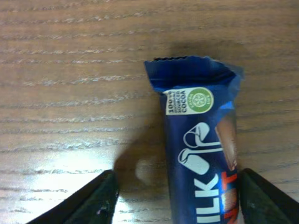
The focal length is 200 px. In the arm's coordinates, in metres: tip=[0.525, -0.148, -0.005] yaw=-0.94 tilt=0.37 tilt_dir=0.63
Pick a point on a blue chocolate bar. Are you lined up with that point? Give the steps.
Blue chocolate bar: at (199, 156)
Spot straight below the gripper: (175, 185)
Gap right in the image ≈ 0.009 m
Gap up in the image ≈ 0.019 m
Image right, in the arm's axes = (cos(yaw), sin(yaw)) = (cos(-0.94), sin(-0.94)) = (0.590, -0.808)
Image up, in the arm's axes = (-sin(yaw), cos(yaw)) = (0.808, 0.590)
Move = gap right × image right + gap up × image up = 0.009 × (0.590, -0.808) + 0.019 × (0.808, 0.590) = (0.021, 0.004) m
Goal = tip + move = (0.525, -0.148) + (0.021, 0.004) = (0.546, -0.144) m
Length of the move = √(0.021² + 0.004²) = 0.021 m
Lined up (within 0.02 m)? 0.021 ≥ 0.02, so no
